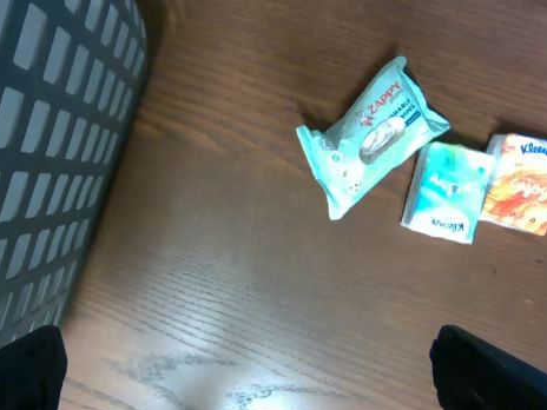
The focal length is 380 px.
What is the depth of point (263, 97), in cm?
34.0
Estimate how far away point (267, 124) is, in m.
0.341
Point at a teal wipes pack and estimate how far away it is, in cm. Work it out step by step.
Location: (389, 125)
Endpoints: (314, 176), (424, 98)
Size in pixels = √((424 − 314)² + (176 − 98)²) = 135 px
Real size ≈ 10.3 cm
Distance = focal length × real size ÷ size in pixels = 380 × 10.3 ÷ 135 = 29.0 cm
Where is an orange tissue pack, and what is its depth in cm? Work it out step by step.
Location: (531, 169)
Endpoints: (510, 226), (532, 138)
Size in pixels = √((532 − 510)² + (226 − 138)²) = 91 px
Real size ≈ 7.1 cm
Distance = focal length × real size ÷ size in pixels = 380 × 7.1 ÷ 91 = 29.6 cm
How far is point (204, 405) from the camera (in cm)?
35.4
